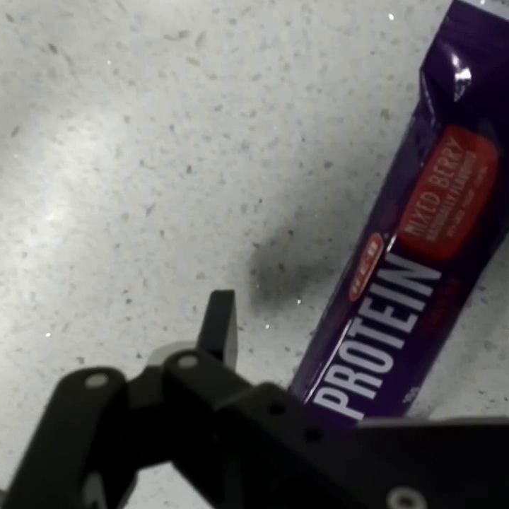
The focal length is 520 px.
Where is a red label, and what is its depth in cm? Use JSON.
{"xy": [454, 206], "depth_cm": 14.2}
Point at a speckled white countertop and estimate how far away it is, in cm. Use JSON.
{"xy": [32, 141], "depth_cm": 15.9}
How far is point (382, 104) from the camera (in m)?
0.15
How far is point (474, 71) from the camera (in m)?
0.13
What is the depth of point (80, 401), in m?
0.10
